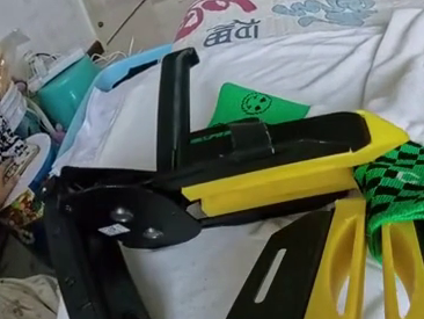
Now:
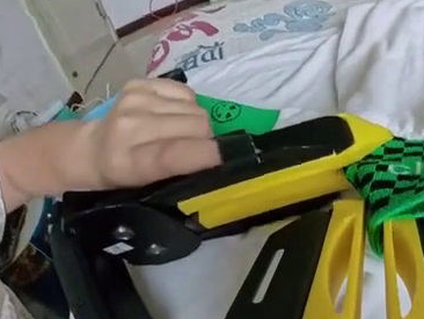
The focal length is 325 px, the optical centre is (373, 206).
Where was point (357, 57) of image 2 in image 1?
[395, 63]
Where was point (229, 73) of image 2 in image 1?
[263, 56]
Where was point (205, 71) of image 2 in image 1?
[237, 48]
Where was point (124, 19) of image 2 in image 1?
out of view
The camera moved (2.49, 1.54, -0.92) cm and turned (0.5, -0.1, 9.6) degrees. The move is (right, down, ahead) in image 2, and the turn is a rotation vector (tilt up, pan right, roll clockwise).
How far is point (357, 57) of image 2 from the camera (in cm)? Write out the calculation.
Same point in image 1: (395, 63)
Lens distortion: too large to triangulate
Estimated depth ≈ 45.1 cm
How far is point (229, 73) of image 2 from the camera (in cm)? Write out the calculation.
Same point in image 1: (263, 56)
Lens distortion: too large to triangulate
Estimated depth ≈ 47.8 cm
